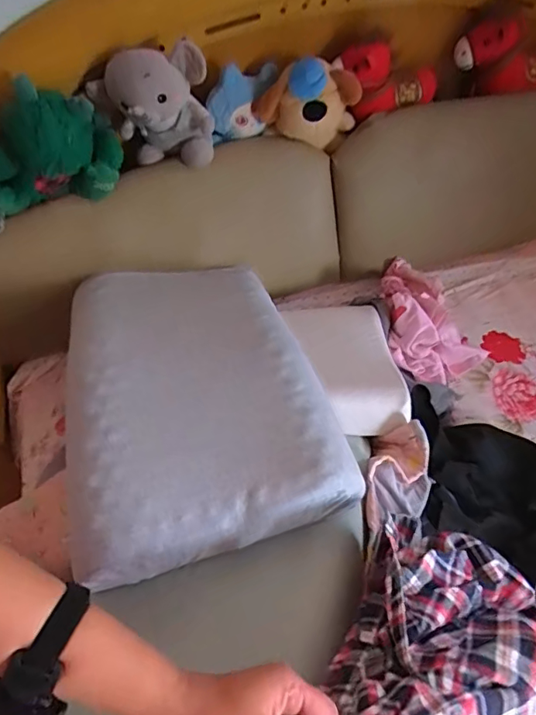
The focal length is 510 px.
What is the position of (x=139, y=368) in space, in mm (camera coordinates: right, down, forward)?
(-179, 16, 710)

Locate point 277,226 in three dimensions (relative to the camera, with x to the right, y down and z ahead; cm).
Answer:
(2.0, -27.5, 108.0)

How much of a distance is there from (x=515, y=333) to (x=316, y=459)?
68.8 cm

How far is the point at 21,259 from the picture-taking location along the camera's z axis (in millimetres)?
1009

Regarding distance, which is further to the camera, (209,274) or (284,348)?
(209,274)

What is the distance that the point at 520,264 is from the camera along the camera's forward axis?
118.5 cm

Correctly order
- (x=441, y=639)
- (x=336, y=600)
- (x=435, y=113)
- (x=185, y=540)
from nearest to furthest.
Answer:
1. (x=441, y=639)
2. (x=185, y=540)
3. (x=336, y=600)
4. (x=435, y=113)

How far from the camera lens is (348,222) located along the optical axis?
3.698ft

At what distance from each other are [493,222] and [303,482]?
0.926 m

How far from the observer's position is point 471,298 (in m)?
1.146

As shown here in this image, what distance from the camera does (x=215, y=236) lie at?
3.466ft

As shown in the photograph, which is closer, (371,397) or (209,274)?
(371,397)

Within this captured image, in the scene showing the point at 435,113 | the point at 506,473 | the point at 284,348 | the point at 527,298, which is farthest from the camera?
the point at 527,298

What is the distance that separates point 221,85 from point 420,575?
836 mm

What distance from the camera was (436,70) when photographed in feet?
3.353

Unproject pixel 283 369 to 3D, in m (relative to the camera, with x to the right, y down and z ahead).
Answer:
(0.023, 0.017, 0.730)

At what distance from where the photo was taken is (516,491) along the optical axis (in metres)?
0.824

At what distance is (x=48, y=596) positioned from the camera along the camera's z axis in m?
0.378

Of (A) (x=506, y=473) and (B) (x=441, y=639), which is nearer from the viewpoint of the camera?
(B) (x=441, y=639)

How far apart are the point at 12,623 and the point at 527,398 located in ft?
3.128

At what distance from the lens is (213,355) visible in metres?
0.764

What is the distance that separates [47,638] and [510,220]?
4.168ft

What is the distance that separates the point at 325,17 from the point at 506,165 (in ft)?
1.668
